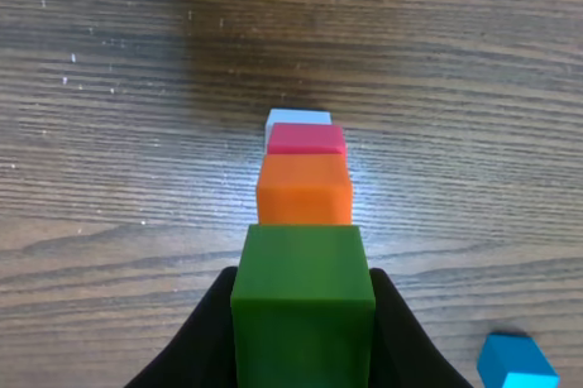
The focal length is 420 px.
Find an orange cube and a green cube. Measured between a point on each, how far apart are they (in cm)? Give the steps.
Orange cube: at (304, 183), depth ≈ 10.9 cm
Green cube: at (304, 298), depth ≈ 7.4 cm
Gap in the image plane ≈ 1.9 cm
Depth gap = 10.9 - 7.4 = 3.5 cm
Distance = √(gap in the image plane² + depth gap²) = √(1.9² + 3.5²) = 4.0 cm
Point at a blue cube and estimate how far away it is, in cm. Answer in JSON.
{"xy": [514, 367], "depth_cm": 20.5}
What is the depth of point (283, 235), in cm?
8.9
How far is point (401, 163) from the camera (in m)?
0.190
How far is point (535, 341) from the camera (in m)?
0.224
